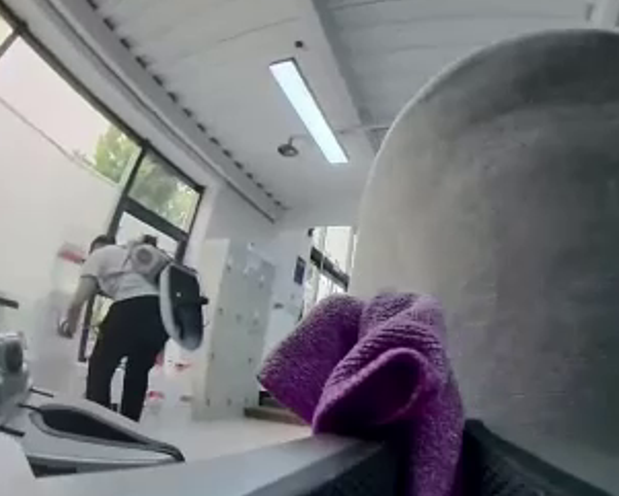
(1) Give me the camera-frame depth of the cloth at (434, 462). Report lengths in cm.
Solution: 8
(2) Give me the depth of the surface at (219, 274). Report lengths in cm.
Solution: 357
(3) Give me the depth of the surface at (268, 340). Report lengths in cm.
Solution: 415
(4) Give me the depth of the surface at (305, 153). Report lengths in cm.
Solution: 379
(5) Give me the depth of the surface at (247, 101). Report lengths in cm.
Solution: 319
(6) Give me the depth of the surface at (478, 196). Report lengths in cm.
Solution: 15
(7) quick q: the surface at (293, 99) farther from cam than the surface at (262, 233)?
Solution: No.
